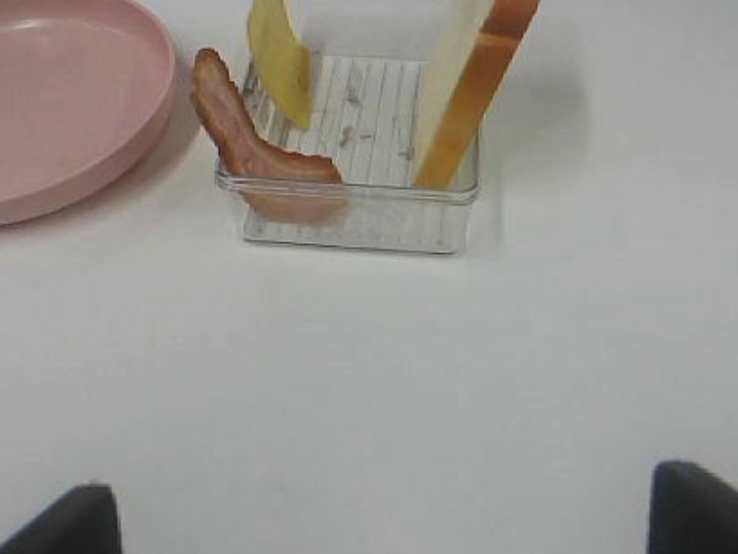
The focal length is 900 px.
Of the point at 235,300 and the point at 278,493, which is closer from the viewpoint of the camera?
the point at 278,493

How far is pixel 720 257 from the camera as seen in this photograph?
18.70 inches

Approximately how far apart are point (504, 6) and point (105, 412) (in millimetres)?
262

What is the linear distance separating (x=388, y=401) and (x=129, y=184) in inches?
8.19

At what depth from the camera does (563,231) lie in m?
0.49

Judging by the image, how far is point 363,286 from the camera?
1.524 ft

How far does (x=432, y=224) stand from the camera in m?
0.46

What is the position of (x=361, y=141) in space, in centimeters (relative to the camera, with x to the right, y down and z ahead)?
(-0.4, -8.1, 53.9)

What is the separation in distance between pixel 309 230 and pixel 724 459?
0.23 metres

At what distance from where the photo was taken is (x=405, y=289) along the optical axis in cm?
46.2

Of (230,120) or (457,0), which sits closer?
(230,120)

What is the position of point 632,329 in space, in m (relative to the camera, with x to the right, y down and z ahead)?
(0.129, 0.026, 0.443)

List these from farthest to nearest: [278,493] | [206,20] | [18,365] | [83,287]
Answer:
[206,20] > [83,287] > [18,365] > [278,493]

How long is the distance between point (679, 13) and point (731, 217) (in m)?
0.20

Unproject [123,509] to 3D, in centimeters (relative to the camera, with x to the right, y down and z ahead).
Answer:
(-10.4, 9.9, 38.1)

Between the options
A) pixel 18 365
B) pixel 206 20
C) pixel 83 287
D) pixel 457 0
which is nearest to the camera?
pixel 18 365

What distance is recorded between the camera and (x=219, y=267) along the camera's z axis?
1.555ft

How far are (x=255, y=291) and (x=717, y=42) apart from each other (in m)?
0.36

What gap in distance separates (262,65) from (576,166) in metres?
0.19

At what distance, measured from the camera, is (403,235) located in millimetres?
470

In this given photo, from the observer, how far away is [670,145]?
53.4cm

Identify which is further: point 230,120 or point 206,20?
point 206,20

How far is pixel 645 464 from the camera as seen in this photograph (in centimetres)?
39.3
